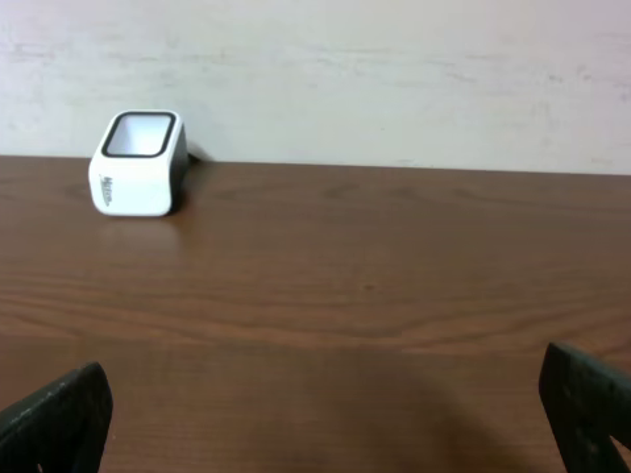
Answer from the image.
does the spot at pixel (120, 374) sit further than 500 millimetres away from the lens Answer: Nope.
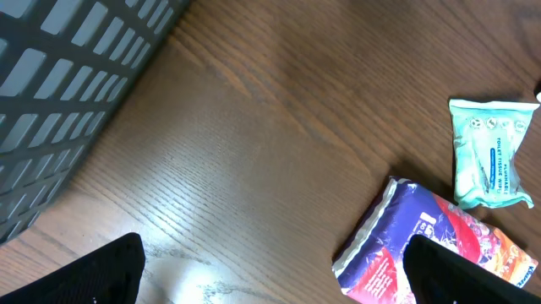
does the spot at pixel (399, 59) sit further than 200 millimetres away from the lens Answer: Yep.
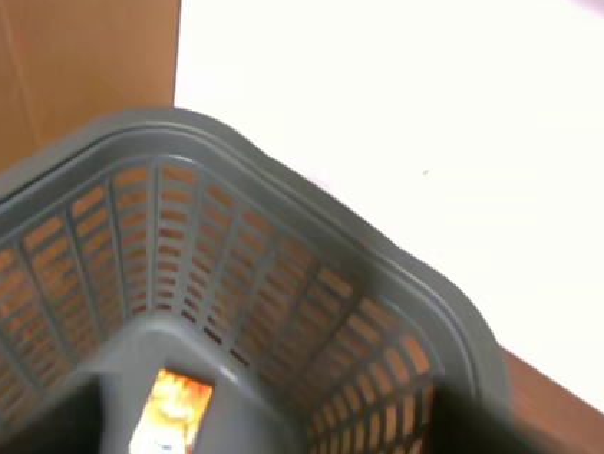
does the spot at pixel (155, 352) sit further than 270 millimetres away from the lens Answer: Yep.
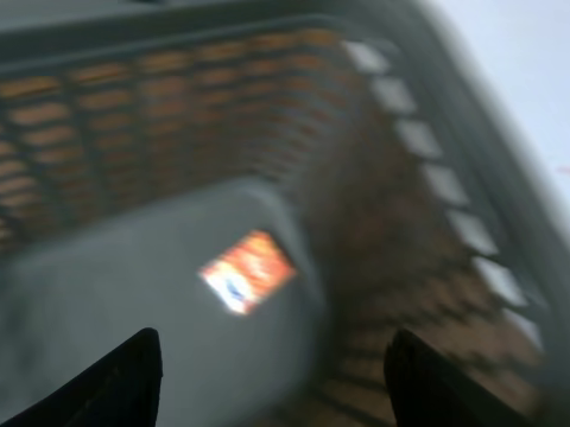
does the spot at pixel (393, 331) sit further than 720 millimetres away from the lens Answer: Nope.
